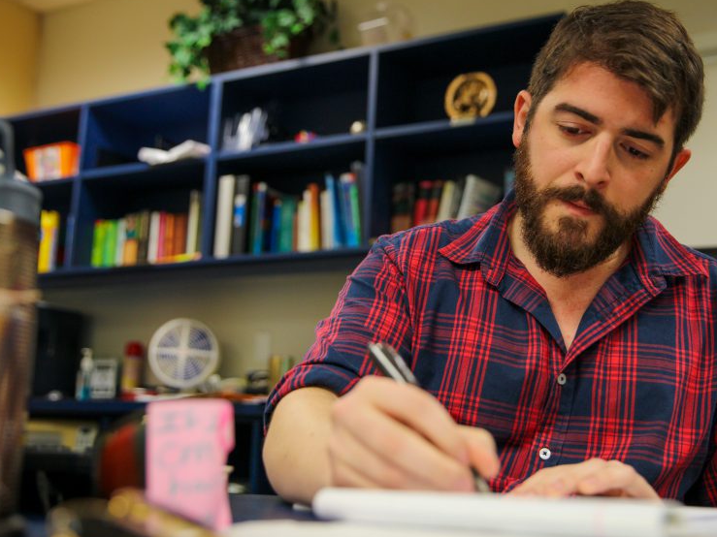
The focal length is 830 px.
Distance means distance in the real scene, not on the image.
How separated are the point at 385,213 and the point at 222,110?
0.85 meters

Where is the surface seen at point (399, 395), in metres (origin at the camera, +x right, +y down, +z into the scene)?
(0.03, 0.09, 0.61)

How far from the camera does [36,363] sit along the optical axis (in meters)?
3.47

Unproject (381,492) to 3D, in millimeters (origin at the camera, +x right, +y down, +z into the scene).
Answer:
(15, 146, 542)

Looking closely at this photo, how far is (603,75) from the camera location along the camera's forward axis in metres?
1.14

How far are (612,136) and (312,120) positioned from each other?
244 cm

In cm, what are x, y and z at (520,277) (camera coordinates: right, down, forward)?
(23, 1, 118)

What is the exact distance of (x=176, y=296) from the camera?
11.9 ft

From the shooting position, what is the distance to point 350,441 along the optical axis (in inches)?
25.3

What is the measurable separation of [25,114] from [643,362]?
343 cm

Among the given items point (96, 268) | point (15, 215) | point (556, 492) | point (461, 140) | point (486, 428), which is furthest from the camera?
point (96, 268)

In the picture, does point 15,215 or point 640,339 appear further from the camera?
point 640,339

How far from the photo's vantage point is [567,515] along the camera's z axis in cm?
43

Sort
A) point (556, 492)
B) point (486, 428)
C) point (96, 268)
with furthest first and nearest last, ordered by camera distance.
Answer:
point (96, 268)
point (486, 428)
point (556, 492)

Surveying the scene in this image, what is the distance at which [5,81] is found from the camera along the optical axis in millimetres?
4264

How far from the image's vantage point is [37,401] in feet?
10.6

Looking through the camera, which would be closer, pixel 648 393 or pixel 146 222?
pixel 648 393

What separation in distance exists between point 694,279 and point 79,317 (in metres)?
3.15

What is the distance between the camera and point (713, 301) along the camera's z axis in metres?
1.15

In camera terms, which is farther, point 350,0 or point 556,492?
point 350,0

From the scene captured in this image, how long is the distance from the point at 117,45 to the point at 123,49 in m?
0.05

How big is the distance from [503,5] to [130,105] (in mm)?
1632

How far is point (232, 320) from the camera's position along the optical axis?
3.48m
